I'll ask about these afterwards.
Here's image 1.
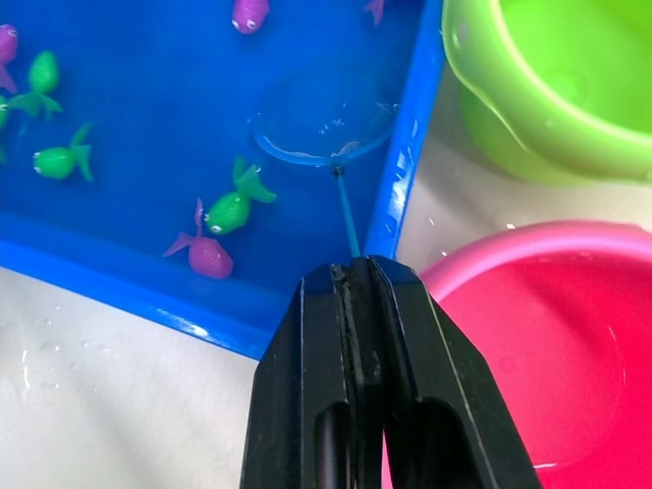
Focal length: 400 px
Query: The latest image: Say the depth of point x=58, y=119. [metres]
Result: 0.216
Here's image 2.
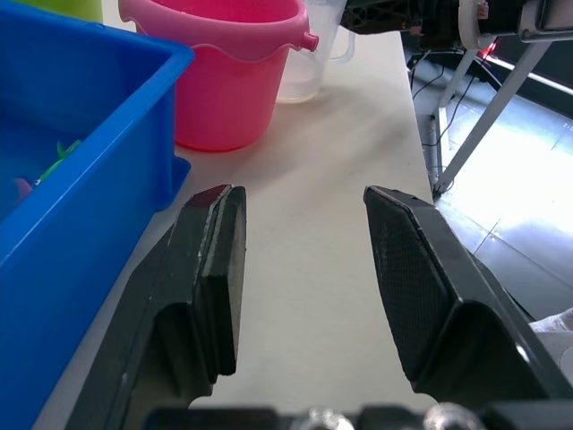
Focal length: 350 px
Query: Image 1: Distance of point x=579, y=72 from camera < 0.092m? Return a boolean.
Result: False
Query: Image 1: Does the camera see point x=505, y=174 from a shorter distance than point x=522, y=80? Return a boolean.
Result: False
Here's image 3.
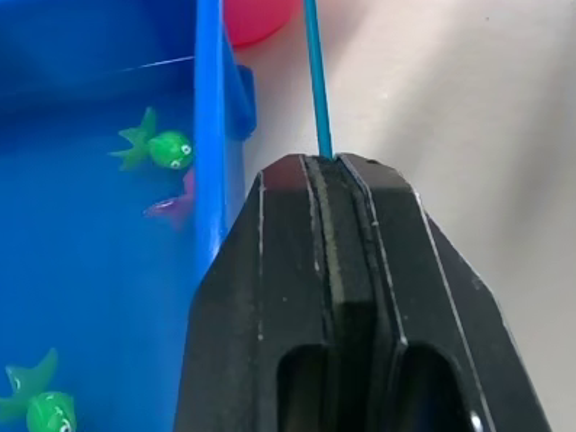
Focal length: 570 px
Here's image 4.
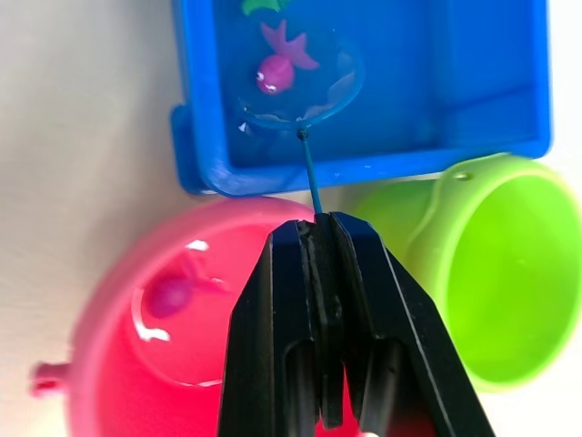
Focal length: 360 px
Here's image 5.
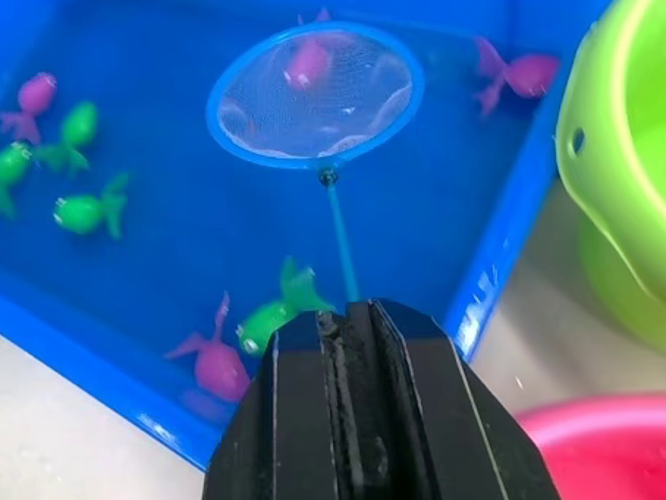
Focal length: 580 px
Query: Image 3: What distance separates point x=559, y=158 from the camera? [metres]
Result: 0.247
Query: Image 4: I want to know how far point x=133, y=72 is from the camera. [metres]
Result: 0.188
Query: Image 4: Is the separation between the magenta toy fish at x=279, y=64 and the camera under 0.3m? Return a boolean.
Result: True
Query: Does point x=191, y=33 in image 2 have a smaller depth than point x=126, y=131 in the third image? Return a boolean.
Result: True
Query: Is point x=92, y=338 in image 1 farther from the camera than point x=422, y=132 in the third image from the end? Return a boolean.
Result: False
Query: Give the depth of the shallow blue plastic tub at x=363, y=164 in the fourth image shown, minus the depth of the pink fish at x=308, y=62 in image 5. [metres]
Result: -0.043
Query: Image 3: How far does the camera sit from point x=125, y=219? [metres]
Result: 0.250
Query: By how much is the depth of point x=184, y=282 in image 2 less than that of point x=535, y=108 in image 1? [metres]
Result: 0.051
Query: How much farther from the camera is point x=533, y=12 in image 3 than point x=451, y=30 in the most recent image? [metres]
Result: 0.052
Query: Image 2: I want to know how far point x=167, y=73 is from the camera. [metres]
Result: 0.154
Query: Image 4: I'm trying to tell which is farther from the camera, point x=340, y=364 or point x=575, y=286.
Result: point x=575, y=286
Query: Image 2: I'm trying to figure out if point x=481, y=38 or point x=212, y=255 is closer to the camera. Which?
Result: point x=212, y=255
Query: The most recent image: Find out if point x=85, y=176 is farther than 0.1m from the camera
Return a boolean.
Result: True
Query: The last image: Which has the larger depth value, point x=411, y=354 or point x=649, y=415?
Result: point x=649, y=415
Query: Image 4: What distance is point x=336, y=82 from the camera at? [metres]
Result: 0.202
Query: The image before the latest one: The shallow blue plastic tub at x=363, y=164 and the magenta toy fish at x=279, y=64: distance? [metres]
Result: 0.075
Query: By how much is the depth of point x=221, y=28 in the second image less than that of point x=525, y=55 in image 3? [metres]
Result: 0.089
